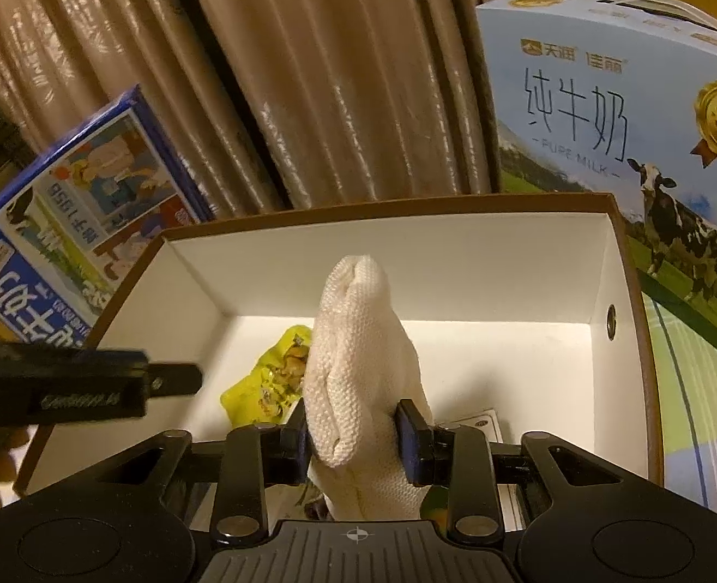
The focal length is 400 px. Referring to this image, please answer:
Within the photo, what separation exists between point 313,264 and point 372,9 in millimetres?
1053

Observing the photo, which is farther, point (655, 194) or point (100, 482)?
point (655, 194)

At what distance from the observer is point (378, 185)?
54.91 inches

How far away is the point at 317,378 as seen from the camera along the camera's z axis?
0.365ft

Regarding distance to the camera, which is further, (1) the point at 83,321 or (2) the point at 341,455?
(1) the point at 83,321

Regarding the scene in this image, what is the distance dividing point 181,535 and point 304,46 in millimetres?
1273

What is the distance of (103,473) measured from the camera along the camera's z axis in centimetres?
6.5

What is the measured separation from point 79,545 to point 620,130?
309 mm

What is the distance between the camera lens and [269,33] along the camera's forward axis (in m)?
1.04

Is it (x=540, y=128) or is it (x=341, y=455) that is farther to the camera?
(x=540, y=128)

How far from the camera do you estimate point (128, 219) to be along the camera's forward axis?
1.172 feet

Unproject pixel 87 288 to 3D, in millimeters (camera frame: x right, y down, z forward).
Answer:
(-295, -7, 376)

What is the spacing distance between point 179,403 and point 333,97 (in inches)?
42.46

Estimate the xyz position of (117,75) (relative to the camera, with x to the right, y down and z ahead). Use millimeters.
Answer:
(-832, -763, 1095)

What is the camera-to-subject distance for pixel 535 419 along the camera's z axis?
0.789 ft

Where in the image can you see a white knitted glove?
[358,348]

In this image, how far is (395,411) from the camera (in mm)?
123

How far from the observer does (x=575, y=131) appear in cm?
25.0
